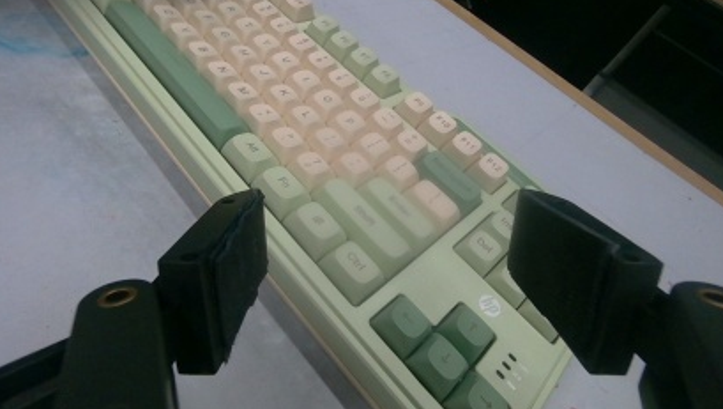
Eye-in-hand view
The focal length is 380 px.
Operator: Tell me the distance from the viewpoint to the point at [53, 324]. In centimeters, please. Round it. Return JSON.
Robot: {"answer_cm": 13}
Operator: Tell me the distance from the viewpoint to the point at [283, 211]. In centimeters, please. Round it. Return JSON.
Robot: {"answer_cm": 16}
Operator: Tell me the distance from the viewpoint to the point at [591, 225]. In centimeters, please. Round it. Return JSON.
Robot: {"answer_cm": 8}
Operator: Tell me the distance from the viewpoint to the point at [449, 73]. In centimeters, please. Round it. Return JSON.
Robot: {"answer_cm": 35}
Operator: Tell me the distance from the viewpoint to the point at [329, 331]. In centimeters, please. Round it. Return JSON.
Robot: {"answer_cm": 14}
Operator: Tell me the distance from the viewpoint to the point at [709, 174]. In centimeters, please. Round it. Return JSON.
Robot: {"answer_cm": 132}
